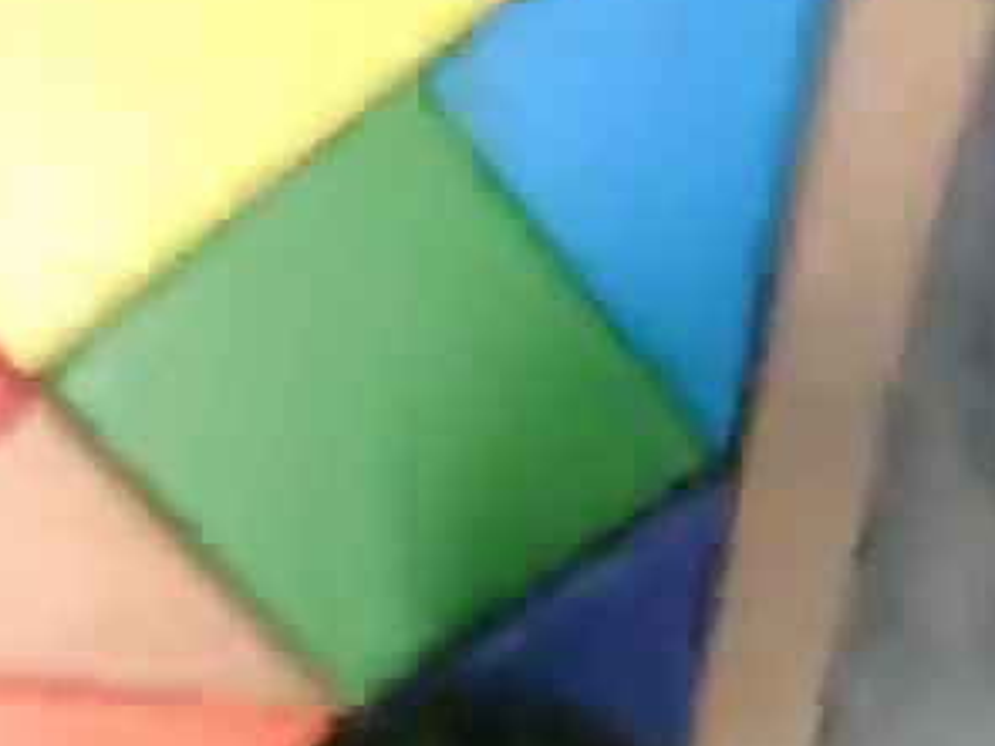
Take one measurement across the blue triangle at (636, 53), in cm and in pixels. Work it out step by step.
True span: about 2.1 cm
Edge pixels: (486, 16), (806, 96)
Span in pixels = sqrt((806 - 486)^2 + (96 - 16)^2) = 330 px
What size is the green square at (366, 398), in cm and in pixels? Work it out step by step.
True span: about 3.4 cm
Edge pixels: (229, 224), (519, 593)
Span in pixels = sqrt((519 - 229)^2 + (593 - 224)^2) = 469 px
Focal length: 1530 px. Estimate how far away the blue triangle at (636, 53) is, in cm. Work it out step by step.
Depth = focal length * true span / span in pixels = 1530 * 2.1 / 330 = 9.7 cm
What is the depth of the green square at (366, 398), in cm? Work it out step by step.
Depth = focal length * true span / span in pixels = 1530 * 3.4 / 469 = 11.1 cm
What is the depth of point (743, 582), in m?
0.115
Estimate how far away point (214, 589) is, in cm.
11.6
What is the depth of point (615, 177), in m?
0.102
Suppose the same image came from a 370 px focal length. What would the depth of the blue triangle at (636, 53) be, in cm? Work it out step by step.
Depth = focal length * true span / span in pixels = 370 * 2.1 / 330 = 2.4 cm
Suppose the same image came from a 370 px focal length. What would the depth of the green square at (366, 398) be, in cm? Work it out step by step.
Depth = focal length * true span / span in pixels = 370 * 3.4 / 469 = 2.7 cm
